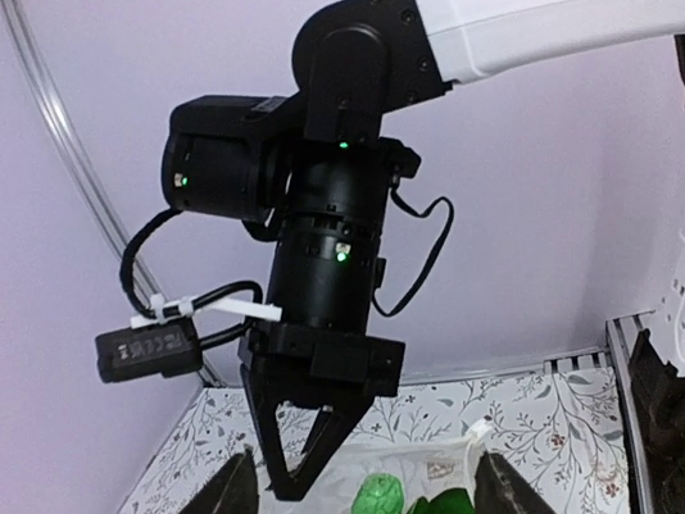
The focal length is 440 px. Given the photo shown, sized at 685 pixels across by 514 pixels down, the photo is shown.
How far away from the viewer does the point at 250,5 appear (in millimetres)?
472

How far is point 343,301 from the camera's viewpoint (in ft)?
0.703

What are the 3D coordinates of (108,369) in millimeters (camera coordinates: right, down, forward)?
(-109, 52, 180)

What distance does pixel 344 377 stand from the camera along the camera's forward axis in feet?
0.618

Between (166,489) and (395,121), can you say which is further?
(166,489)

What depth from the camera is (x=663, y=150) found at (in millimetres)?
401

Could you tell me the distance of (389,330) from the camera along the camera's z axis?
64.5cm

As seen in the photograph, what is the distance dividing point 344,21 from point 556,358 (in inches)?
21.46

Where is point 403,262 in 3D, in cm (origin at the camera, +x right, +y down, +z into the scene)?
(8.1, 0.7, 57.7)

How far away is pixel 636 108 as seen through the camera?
0.389 meters

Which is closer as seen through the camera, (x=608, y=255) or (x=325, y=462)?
(x=325, y=462)

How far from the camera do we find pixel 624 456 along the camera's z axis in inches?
14.23

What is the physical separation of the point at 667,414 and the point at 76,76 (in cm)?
88.1

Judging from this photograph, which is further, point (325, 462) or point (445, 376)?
point (445, 376)

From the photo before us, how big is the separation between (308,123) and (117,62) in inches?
21.22

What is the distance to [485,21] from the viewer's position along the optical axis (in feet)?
0.556

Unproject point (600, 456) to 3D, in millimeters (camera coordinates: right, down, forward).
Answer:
(272, 215, 376)

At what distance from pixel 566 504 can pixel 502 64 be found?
1.337 feet

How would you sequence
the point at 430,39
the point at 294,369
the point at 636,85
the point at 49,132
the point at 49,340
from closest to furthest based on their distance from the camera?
the point at 430,39
the point at 294,369
the point at 636,85
the point at 49,340
the point at 49,132

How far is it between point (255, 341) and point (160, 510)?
1.715 feet

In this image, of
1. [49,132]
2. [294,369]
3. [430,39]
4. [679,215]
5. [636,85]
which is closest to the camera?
[430,39]

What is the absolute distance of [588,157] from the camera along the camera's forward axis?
43.7 cm

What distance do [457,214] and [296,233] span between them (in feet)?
1.140
